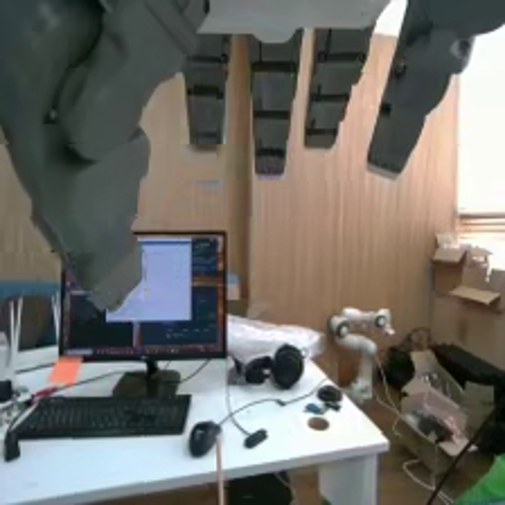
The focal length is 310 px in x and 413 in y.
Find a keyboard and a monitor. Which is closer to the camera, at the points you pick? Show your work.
Keyboard: at (50, 418), depth ≈ 83.2 cm
Monitor: at (176, 309), depth ≈ 102.0 cm
Depths: 83.2 < 102.0
Answer: keyboard
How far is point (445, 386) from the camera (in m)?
2.182
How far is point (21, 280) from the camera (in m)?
2.417
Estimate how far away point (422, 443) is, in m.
1.942
